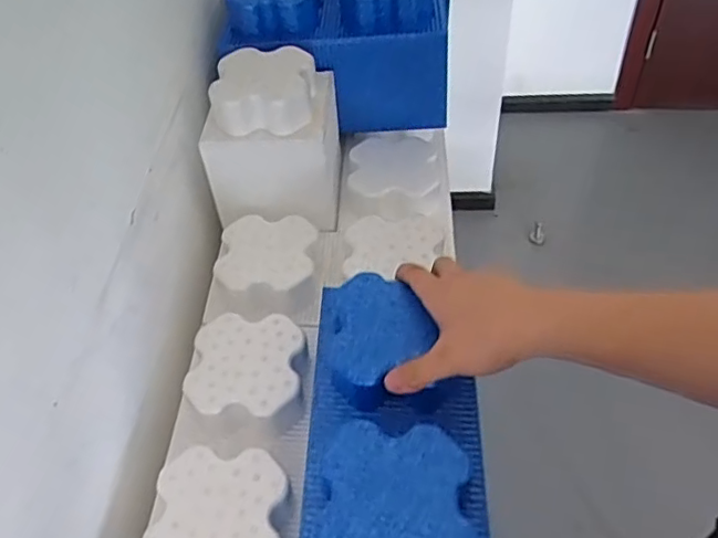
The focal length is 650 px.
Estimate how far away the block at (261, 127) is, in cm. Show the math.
Endpoints: (272, 50), (272, 220)
Physical span: about 21.5 cm
Span in the image = 220 - 50 = 170 px
Distance from the camera = focal length * physical span / span in the image = 650 * 21.5 / 170 = 82.2 cm
